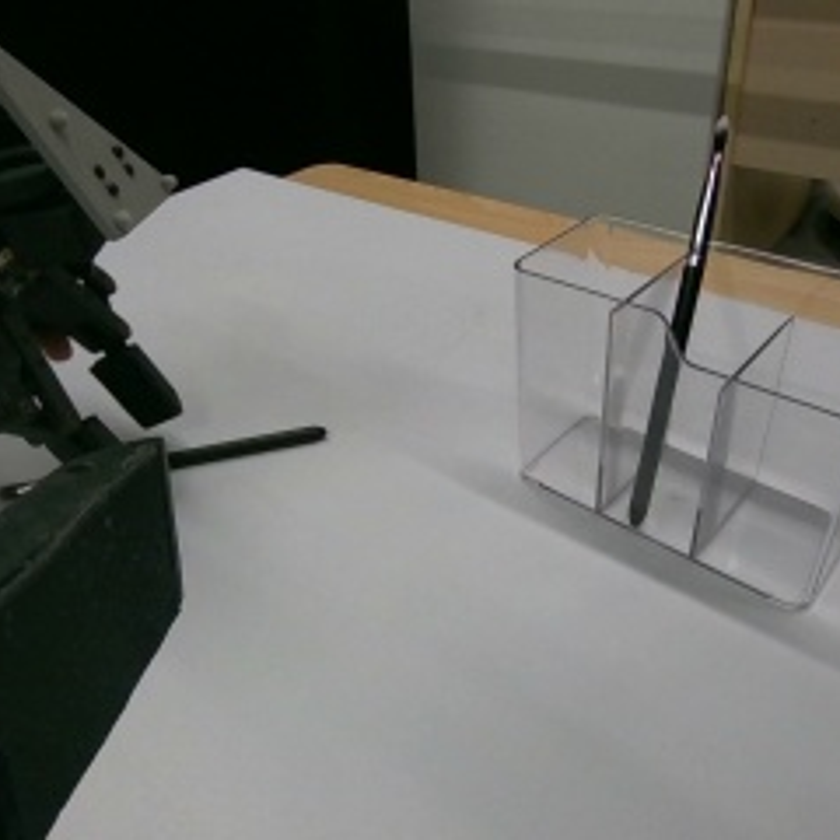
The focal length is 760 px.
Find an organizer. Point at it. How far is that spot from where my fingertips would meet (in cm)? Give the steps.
Where the fingertips would meet: at (510, 463), depth ≈ 11.2 cm
Organizer: at (792, 362), depth ≈ 27.7 cm
Ahead = object depth - fingertip depth = 27.7 - 11.2 = 16.5 cm
Right of the fingertips ≈ 11.6 cm
Down from the fingertips ≈ -2.7 cm
Total distance = sqrt(ahead^2 + right^2 + down^2) = sqrt(16.5^2 + 11.6^2 + (-2.7)^2) = 20.3 cm
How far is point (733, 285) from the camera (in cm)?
27.9
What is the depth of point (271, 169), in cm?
161.2
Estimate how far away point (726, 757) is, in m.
0.225
